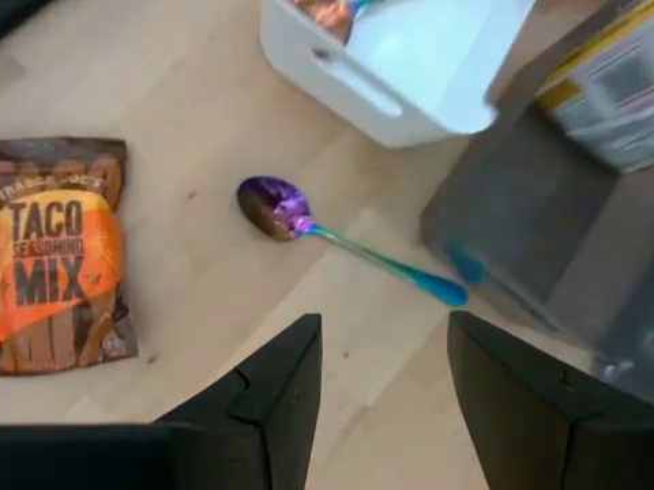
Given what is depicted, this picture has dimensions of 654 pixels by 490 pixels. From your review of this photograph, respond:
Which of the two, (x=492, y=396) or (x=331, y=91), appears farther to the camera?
(x=331, y=91)

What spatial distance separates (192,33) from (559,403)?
0.276 metres

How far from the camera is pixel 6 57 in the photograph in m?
0.240

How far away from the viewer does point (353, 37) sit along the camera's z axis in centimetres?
28.8

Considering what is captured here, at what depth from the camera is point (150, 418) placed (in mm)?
257

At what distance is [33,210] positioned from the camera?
0.226 meters

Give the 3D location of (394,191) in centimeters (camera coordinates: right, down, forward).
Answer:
(4.6, -3.6, 29.8)

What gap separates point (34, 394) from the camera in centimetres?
24.2

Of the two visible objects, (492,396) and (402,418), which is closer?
(492,396)

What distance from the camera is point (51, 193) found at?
0.754ft

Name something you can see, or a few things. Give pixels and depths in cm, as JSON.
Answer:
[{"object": "taco mix", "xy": [53, 252], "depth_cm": 22.5}]

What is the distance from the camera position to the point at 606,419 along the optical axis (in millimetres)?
55

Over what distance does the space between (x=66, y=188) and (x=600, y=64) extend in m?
0.319

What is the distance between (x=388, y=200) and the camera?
297 mm

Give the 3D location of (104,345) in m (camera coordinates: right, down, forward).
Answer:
(-0.115, 0.052, 0.230)

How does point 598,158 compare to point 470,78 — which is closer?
point 470,78

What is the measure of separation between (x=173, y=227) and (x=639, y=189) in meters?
0.361

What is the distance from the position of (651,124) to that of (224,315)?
0.984ft
